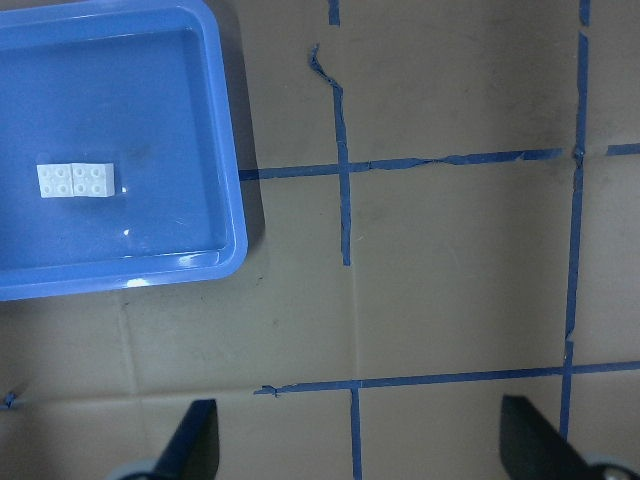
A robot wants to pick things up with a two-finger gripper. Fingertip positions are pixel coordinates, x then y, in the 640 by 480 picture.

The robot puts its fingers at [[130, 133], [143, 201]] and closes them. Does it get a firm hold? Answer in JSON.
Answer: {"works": false, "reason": "misses"}

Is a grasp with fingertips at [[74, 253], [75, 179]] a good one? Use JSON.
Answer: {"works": false, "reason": "finger_hits_object"}

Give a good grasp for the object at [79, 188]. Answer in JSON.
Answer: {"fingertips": [[77, 152], [82, 204]]}

